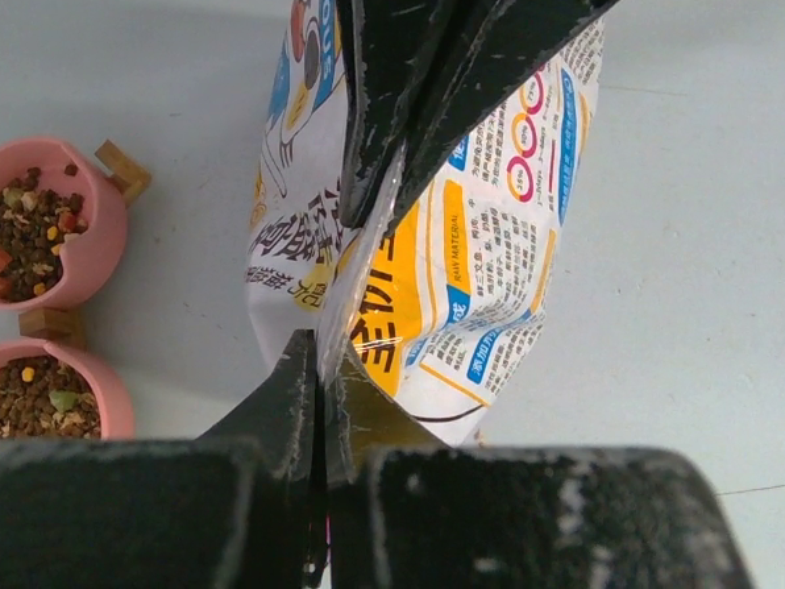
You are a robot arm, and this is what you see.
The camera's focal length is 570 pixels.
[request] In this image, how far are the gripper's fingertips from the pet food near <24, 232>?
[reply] Roughly 346 mm.
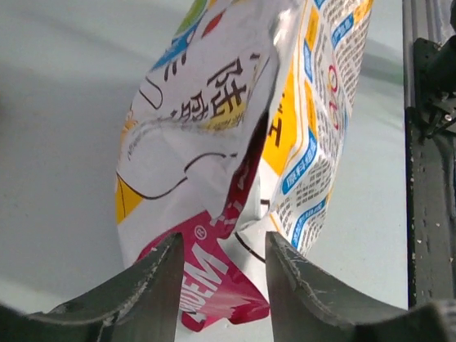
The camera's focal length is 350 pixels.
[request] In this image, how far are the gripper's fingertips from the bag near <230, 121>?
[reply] Roughly 50 mm.
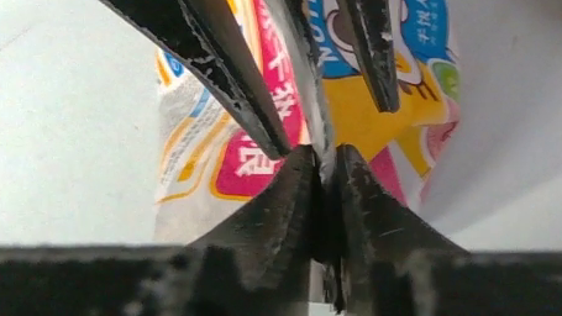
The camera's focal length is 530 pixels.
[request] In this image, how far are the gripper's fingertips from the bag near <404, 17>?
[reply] Roughly 139 mm.
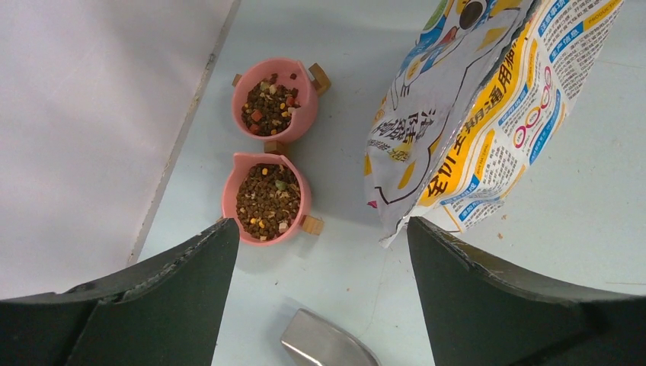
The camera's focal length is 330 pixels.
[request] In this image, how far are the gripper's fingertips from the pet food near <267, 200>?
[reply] Roughly 326 mm.
